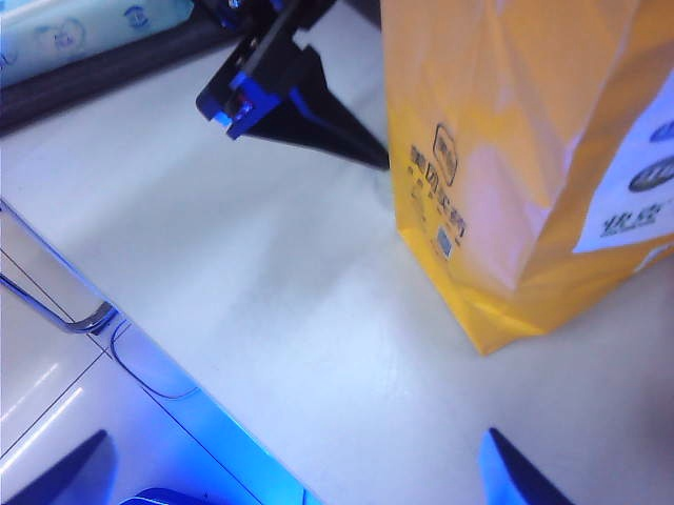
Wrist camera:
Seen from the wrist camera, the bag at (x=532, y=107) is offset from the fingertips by 5.4cm to the right.
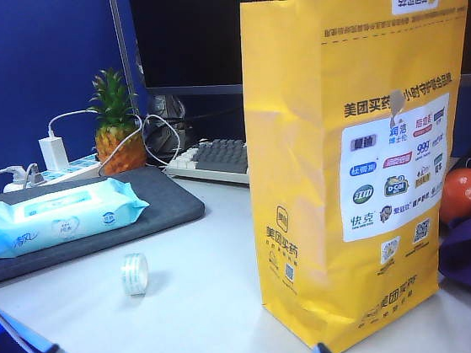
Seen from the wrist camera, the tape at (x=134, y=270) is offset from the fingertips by 9.8cm to the left.
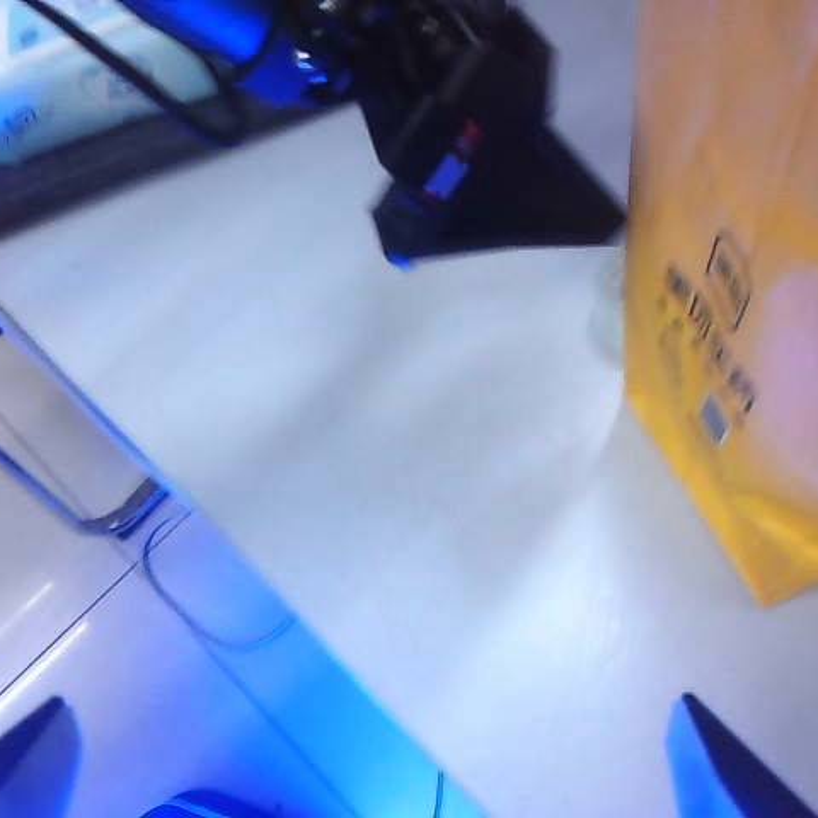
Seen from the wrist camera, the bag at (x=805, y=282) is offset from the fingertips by 7.8cm to the right.
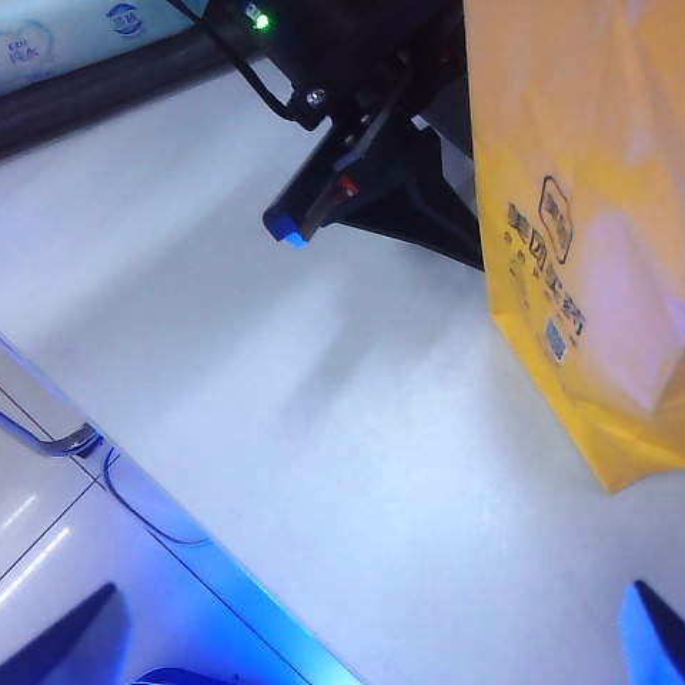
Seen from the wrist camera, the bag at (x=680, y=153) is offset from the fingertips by 4.9cm to the right.
